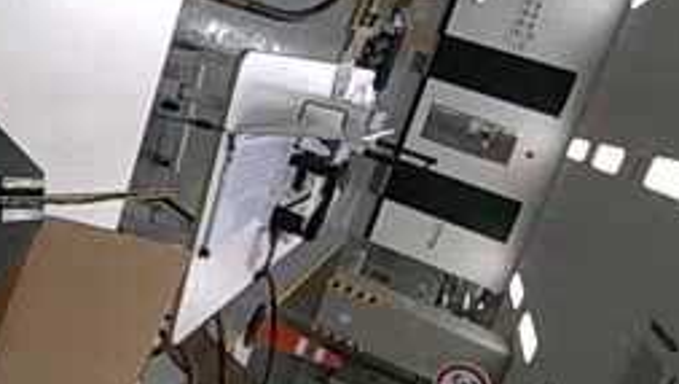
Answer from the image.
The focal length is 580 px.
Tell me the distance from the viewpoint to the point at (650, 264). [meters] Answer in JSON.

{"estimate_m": 4.660}

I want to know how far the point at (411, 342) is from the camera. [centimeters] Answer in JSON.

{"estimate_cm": 809.0}

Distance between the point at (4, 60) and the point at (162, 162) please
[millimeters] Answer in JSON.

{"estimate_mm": 2010}

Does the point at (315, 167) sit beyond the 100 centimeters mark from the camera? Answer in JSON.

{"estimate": true}

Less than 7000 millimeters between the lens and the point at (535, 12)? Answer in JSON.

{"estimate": false}

